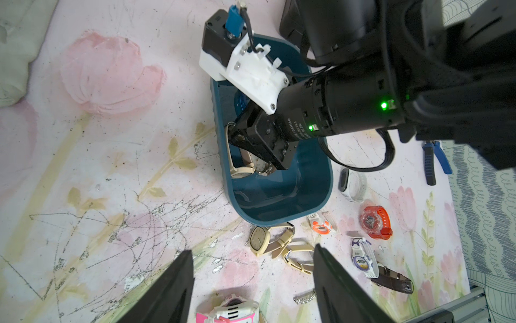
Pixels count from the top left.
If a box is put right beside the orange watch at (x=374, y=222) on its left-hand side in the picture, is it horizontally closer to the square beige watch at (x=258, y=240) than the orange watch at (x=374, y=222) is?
yes
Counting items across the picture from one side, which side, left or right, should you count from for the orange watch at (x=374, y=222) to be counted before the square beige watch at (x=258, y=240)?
right
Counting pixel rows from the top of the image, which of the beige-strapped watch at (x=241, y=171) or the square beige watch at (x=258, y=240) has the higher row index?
the square beige watch
